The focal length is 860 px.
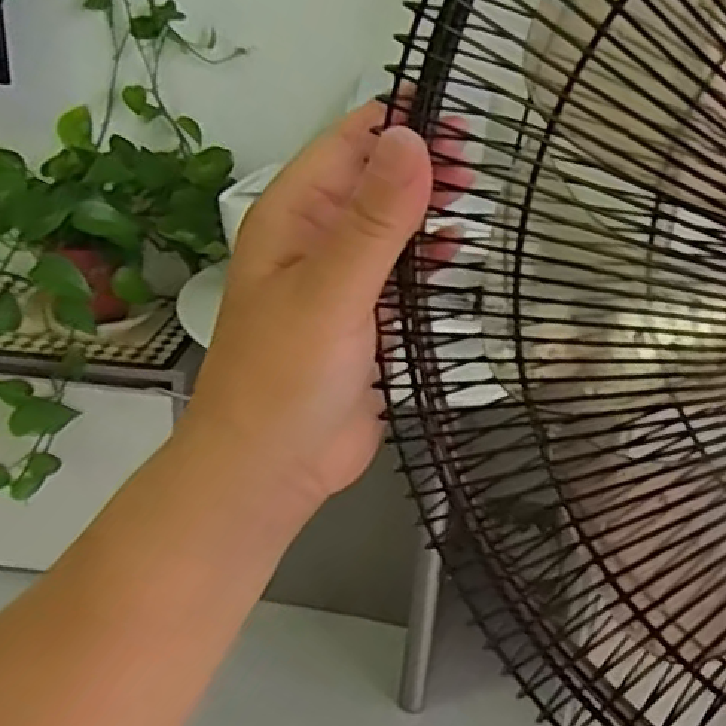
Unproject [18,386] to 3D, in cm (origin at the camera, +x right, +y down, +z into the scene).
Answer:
(-46.4, 2.9, 122.7)

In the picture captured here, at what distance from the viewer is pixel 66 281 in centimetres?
129.0

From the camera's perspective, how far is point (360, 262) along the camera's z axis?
9.09 inches

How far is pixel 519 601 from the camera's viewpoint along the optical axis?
29.2 centimetres

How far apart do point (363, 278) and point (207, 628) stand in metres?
0.126

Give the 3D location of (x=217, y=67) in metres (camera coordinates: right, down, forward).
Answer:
(-0.226, -0.471, 1.376)

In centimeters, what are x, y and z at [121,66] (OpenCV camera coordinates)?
(-36.5, -45.5, 133.7)

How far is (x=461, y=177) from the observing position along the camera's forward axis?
30.2 cm

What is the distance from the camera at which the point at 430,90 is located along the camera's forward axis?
0.275 meters

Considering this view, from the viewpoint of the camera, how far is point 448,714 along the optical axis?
47.69 inches

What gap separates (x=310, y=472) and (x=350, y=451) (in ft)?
0.047

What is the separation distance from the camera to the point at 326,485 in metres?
0.267

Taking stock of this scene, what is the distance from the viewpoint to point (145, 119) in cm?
137.3

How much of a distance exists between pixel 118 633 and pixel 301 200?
13.8cm

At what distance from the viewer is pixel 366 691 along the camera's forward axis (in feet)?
4.022

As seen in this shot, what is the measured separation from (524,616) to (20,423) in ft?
3.678
